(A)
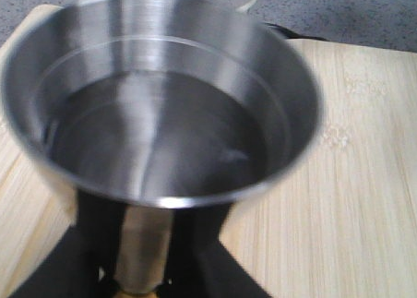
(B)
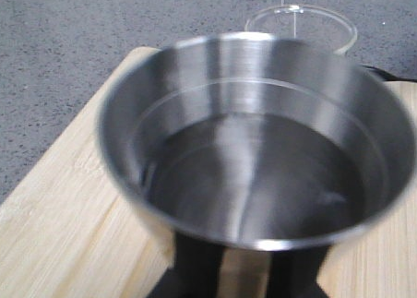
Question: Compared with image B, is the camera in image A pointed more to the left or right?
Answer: right

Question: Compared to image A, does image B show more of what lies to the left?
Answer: yes

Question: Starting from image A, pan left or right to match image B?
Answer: left

